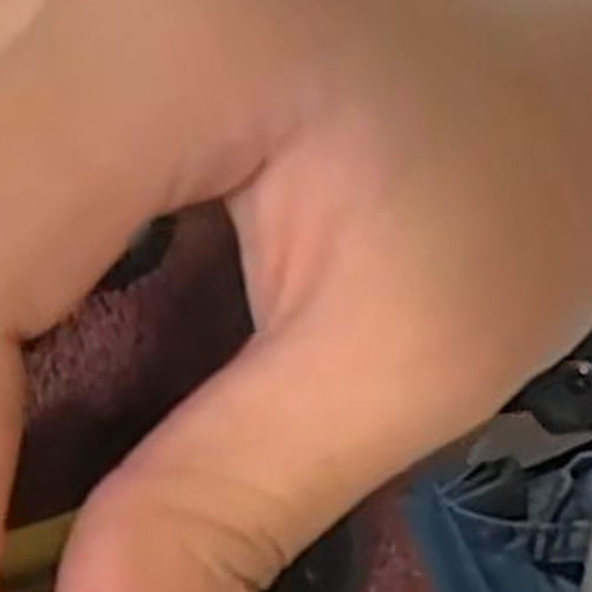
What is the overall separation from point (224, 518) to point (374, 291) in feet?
0.087

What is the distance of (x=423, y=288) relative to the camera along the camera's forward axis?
116 mm

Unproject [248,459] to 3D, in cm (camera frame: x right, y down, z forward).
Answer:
(-0.5, 1.6, 11.4)

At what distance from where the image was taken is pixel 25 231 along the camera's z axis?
9.2 cm

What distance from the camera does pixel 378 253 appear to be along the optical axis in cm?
11.6

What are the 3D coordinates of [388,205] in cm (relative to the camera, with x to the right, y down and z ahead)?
(0.9, -0.9, 11.6)

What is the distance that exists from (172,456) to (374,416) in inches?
0.80

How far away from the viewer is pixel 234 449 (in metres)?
0.114

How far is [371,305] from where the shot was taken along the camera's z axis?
116mm

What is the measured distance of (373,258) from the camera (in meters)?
0.116

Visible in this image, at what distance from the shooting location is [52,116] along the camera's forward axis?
9.4cm

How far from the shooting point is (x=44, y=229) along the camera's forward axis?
9.3cm

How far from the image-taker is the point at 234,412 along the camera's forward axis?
115mm

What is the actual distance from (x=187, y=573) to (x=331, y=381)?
2.3 centimetres

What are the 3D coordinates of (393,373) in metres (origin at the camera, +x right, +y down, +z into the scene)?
(0.009, 0.008, 0.115)

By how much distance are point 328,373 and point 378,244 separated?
0.044ft
